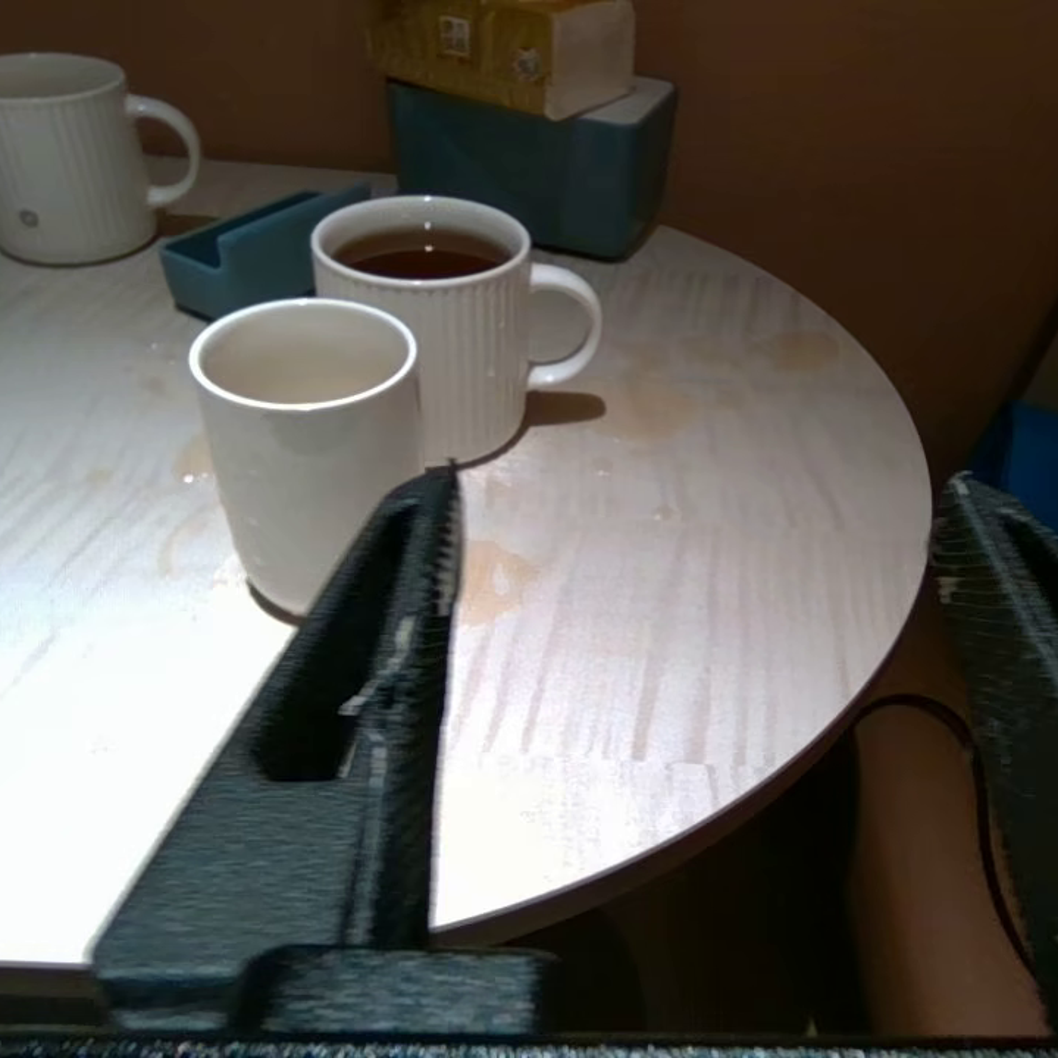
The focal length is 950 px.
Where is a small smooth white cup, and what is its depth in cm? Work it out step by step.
Position in the image: (300, 362)
Edges: (214, 474), (419, 427)
Size in the image = sqrt((419 - 214)**2 + (474 - 427)**2) = 210 px
Real size ~ 6.9 cm
Distance from the camera = focal length * real size / size in the image = 950 * 6.9 / 210 = 31.2 cm
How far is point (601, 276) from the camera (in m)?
0.604
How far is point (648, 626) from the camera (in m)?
0.363
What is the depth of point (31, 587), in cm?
36.5
